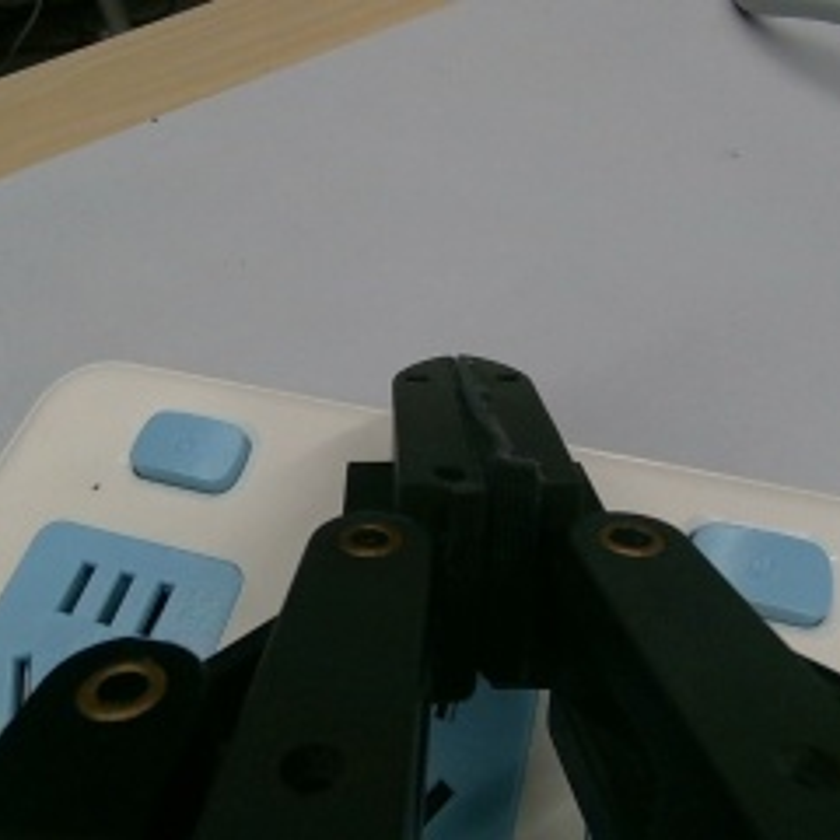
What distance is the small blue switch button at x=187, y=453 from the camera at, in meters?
0.118 m
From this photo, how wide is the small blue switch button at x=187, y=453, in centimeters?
1.2 cm
